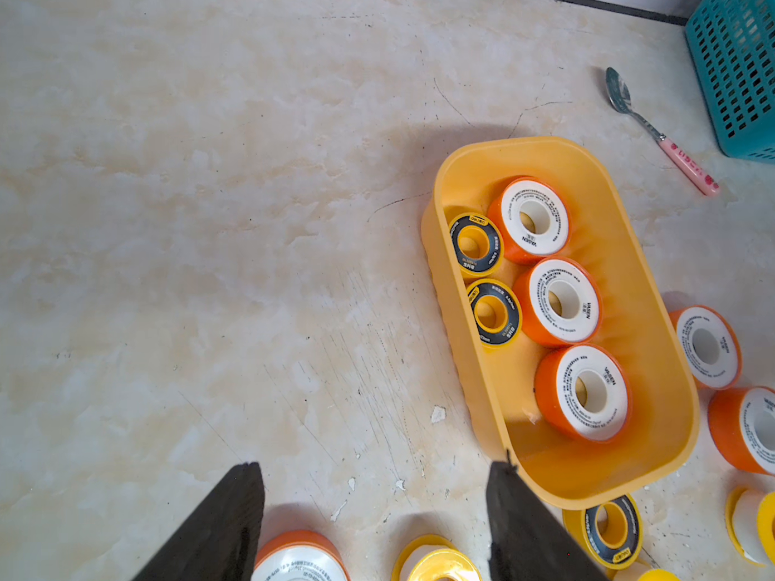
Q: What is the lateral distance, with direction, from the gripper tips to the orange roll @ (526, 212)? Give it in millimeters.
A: 148 mm to the right
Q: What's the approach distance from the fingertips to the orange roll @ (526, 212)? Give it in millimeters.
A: 267 mm
